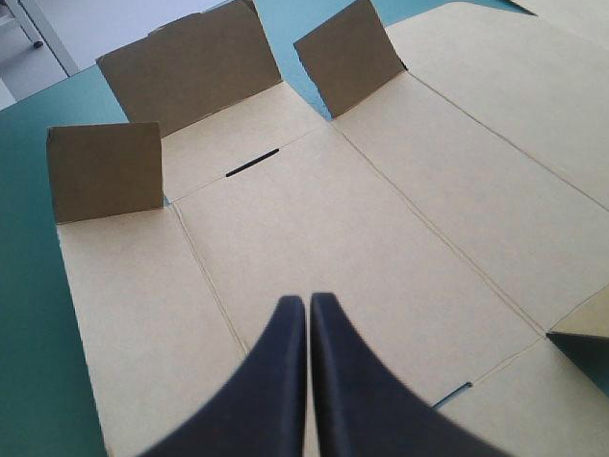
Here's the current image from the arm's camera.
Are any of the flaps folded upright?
Yes, some are.

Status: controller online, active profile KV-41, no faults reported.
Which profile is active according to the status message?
KV-41

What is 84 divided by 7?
12

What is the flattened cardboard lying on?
It is lying on a flat teal surface.

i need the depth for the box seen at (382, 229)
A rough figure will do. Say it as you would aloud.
forty centimetres

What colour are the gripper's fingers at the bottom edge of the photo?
The gripper's fingers are black.

